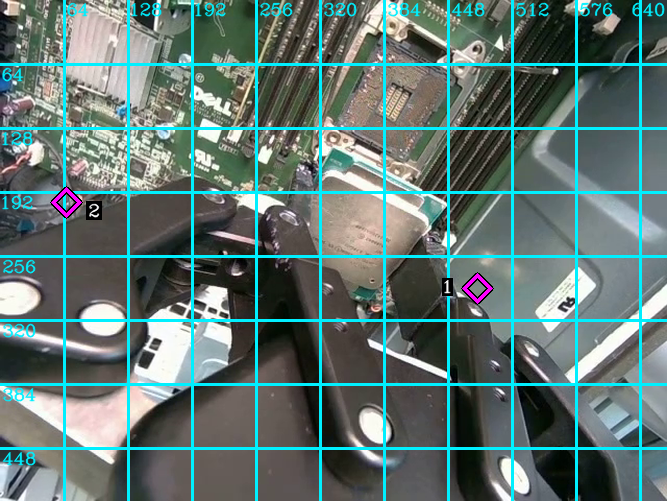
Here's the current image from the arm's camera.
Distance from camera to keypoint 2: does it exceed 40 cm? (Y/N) N
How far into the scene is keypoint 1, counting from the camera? 25.8 cm
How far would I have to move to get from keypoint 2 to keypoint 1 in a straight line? 27.5 cm
